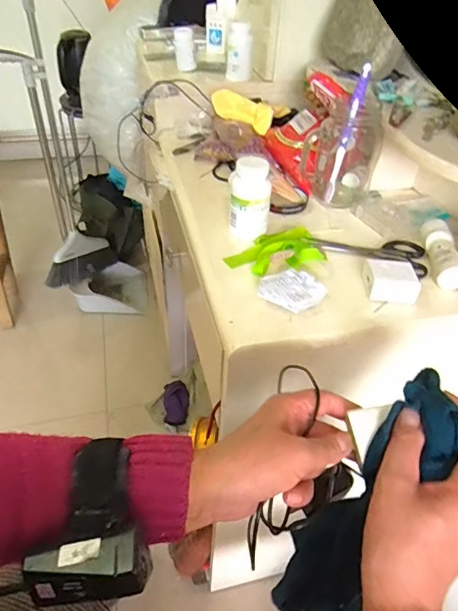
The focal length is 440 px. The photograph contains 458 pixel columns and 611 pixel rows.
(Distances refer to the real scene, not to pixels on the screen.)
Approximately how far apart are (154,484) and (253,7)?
1073 mm

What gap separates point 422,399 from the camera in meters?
0.32

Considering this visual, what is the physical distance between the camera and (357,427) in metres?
0.34

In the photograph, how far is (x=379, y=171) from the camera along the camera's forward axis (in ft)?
2.30

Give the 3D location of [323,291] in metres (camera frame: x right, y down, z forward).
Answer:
(0.107, -0.016, 0.496)

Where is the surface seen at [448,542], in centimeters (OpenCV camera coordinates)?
(13.6, 14.7, 27.3)

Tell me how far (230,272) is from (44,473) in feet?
1.03

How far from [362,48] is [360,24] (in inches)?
1.37

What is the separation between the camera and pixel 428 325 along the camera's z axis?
1.637 ft

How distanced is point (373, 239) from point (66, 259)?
1.12m

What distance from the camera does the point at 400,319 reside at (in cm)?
48.9

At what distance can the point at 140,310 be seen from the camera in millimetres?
1609

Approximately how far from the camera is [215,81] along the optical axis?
904mm

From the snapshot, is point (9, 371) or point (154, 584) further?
point (9, 371)

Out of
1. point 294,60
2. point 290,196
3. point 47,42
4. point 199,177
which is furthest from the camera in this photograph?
point 47,42

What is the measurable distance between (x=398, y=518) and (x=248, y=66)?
81.3 cm

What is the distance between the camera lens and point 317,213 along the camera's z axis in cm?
65.7

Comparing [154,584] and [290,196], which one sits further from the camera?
[154,584]

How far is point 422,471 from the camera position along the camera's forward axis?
30.1 centimetres

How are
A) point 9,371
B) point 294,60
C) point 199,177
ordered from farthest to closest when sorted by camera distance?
point 9,371
point 294,60
point 199,177

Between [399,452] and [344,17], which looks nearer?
[399,452]

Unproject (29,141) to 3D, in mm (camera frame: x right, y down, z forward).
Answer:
(-1137, -939, 2515)

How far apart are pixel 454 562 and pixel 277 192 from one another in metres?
0.48
